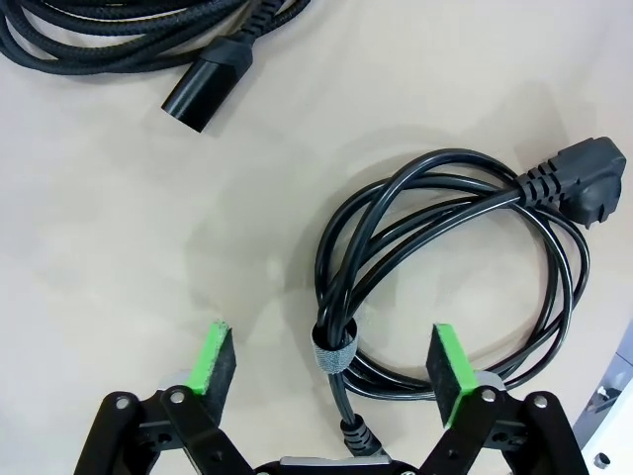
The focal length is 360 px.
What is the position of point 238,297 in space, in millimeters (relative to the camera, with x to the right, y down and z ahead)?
(-34, 23, 144)

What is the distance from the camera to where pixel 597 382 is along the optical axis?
0.230 m

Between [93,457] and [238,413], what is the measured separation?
0.112 meters

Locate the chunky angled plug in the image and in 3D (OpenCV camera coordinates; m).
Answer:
(584, 183), at (0.109, -0.024, 0.117)

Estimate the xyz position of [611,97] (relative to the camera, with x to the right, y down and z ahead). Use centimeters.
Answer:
(16.2, -8.1, 13.7)

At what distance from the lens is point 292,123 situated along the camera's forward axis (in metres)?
0.123

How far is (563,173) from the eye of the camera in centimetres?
11.9

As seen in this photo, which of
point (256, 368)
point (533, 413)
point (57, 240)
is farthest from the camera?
point (256, 368)

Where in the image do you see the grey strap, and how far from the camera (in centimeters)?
(333, 354), 13.5 centimeters

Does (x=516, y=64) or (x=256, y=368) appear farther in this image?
(x=256, y=368)

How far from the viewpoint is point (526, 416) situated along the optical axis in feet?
0.265

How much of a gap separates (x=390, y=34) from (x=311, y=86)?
0.121 feet

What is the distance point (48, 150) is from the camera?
0.358 ft

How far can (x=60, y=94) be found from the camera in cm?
10.3

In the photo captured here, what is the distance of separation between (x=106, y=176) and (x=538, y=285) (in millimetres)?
215

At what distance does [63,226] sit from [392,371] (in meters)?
0.166

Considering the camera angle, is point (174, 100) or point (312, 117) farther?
point (312, 117)

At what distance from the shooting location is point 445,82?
0.125 metres

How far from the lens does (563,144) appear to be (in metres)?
0.143

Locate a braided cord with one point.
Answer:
[203,84]
